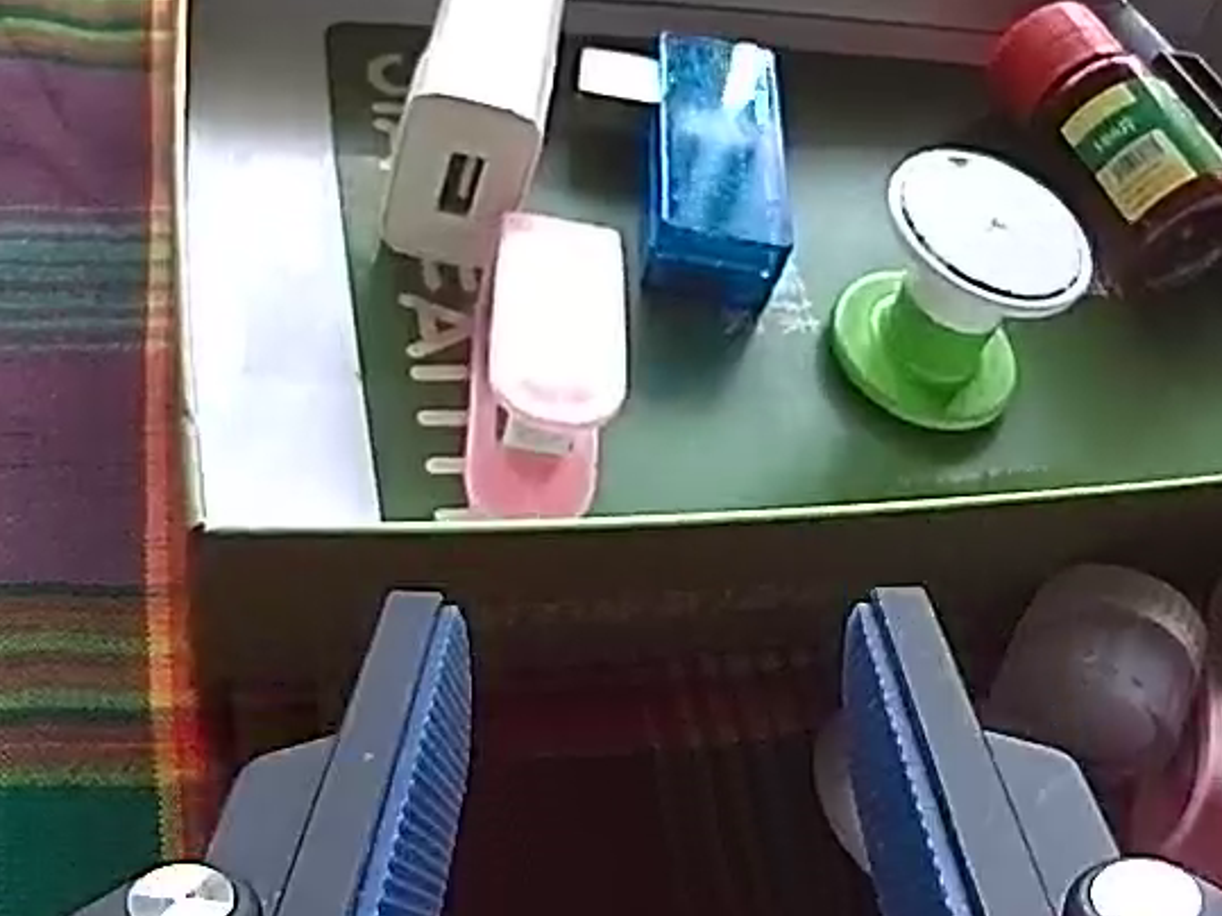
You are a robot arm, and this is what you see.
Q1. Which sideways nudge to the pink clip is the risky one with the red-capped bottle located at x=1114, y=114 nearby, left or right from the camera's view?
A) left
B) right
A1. B

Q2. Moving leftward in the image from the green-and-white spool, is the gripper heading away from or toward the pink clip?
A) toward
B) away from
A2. A

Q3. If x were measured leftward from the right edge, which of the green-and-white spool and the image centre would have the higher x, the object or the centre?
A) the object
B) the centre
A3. B

